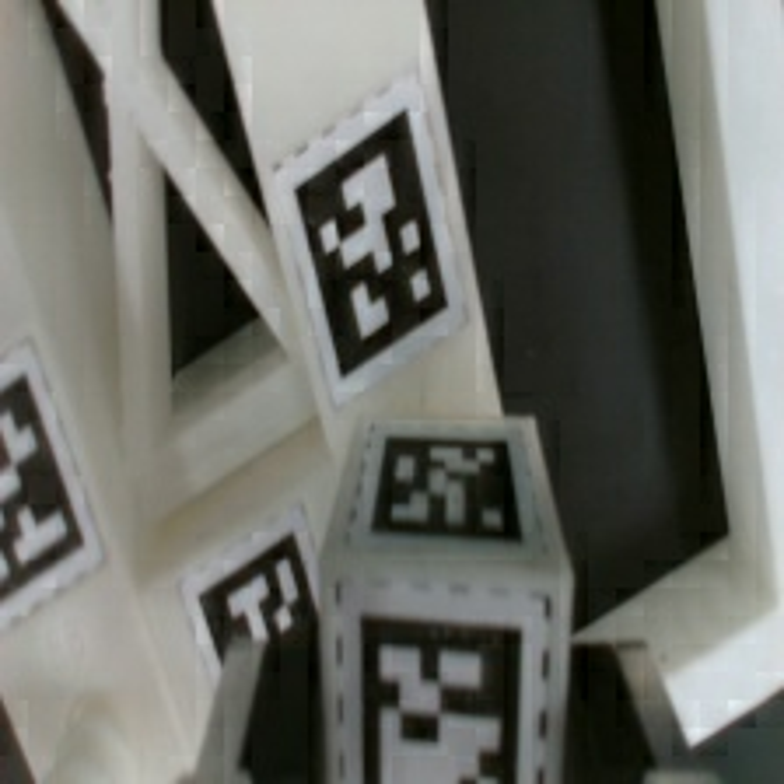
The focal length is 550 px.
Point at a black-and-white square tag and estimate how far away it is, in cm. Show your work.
Location: (372, 257)
Opposite edges: (295, 259), (445, 225)
Size in the image = sqrt((445 - 295)**2 + (259 - 225)**2) = 154 px
Physical size ~ 3.7 cm
Depth = focal length * physical size / size in the image = 550 * 3.7 / 154 = 13.2 cm
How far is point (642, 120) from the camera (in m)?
0.186
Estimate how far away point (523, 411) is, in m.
0.205
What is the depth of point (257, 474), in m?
0.152
